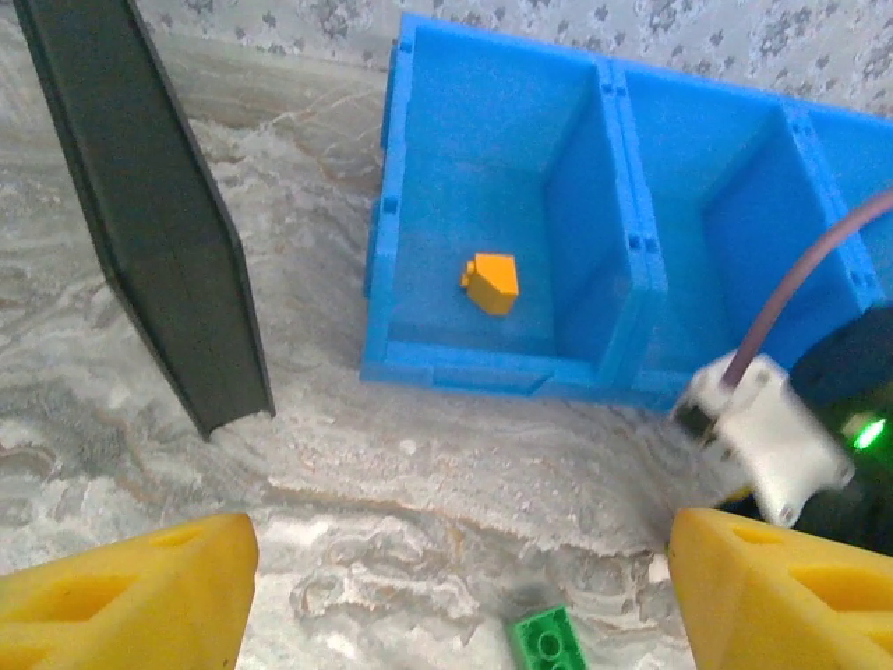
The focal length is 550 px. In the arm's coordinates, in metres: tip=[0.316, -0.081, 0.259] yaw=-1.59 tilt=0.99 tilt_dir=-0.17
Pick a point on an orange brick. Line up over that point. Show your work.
Orange brick: pixel (490, 282)
Where the gripper would land: (362, 619)
Offset right in the image ~ 0.068 m
Offset up in the image ~ 0.206 m
Image right, in the arm's axes = (cos(yaw), sin(yaw)) = (cos(-1.59), sin(-1.59)) = (-0.019, -1.000)
Image up, in the arm's axes = (-sin(yaw), cos(yaw)) = (1.000, -0.019)
Move = offset right * image right + offset up * image up = 0.068 * (-0.019, -1.000) + 0.206 * (1.000, -0.019) = (0.205, -0.072) m
Target = tip + move = (0.316, -0.081) + (0.205, -0.072) = (0.521, -0.153) m
Length of the move = sqrt(0.205**2 + (-0.072)**2) = 0.217 m
Already lined up (within 0.02 m)? 0.217 >= 0.02, so no
